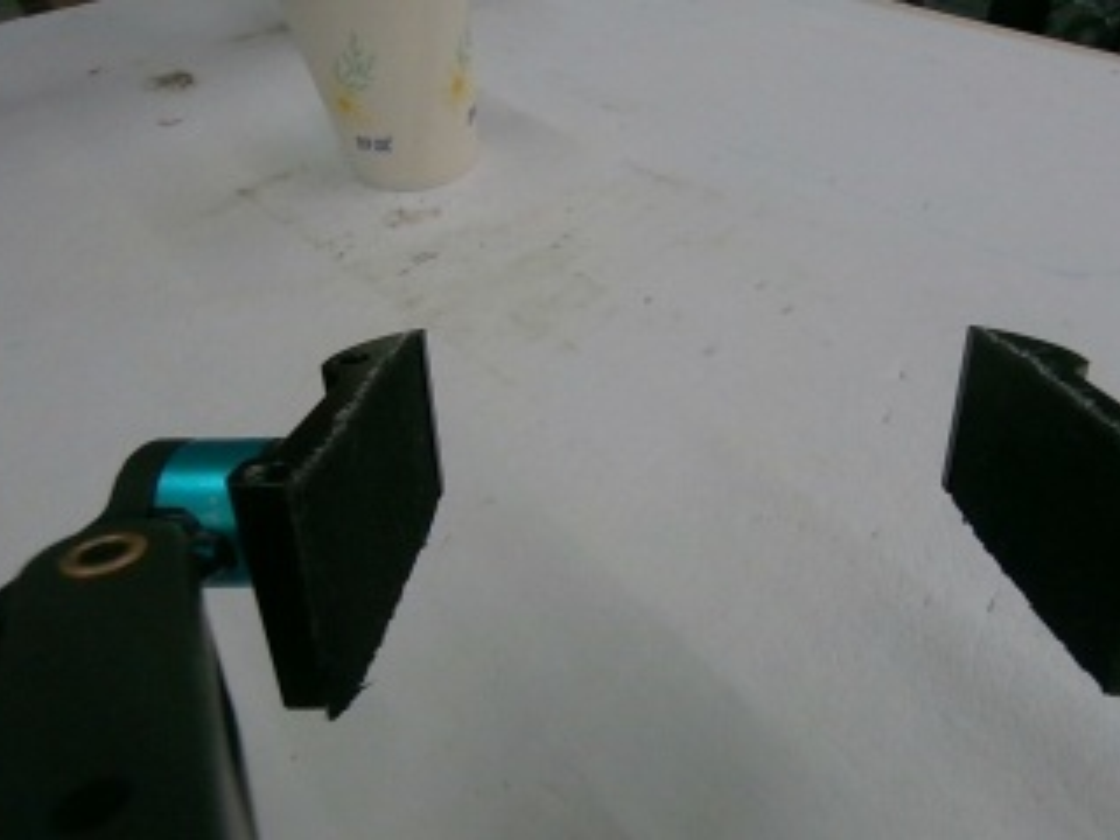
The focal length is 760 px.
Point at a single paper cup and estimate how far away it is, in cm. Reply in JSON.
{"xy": [390, 85], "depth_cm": 27.1}
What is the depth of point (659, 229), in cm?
27.8
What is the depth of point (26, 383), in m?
0.226
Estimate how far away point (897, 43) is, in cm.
40.2
